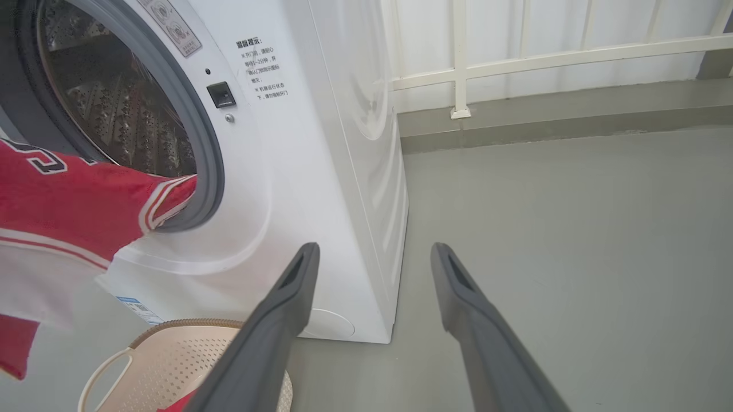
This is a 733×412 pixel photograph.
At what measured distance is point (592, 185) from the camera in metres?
0.680

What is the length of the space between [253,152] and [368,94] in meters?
0.183

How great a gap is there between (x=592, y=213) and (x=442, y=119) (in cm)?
54.1

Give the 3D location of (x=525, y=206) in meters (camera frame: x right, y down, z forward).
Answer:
(0.390, 0.002, 0.678)

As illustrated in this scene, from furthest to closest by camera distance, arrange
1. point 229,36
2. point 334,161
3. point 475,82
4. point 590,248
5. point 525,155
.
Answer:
point 475,82 → point 525,155 → point 590,248 → point 334,161 → point 229,36

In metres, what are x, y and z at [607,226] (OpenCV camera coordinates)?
(0.509, 0.043, 0.576)

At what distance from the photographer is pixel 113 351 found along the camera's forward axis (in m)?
0.606

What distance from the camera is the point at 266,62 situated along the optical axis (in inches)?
8.50

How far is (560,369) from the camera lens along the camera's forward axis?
397 mm

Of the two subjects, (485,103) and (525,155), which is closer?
(525,155)

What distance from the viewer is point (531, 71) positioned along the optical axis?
37.35 inches

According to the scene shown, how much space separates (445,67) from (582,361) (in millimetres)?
868

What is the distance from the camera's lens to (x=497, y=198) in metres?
0.724

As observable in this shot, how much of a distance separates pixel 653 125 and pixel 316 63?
103.9cm

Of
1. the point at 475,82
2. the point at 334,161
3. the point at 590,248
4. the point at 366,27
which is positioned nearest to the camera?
the point at 334,161

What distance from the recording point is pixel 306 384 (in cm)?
46.7

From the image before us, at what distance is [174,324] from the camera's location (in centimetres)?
46.6

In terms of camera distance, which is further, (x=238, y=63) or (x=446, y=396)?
(x=446, y=396)

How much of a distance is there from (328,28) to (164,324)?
517 mm

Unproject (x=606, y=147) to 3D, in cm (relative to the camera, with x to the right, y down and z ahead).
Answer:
(69.2, -16.8, 78.6)

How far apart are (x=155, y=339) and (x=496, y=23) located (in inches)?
45.78

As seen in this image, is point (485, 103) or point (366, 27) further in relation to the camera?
point (485, 103)

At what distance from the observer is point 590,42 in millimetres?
832
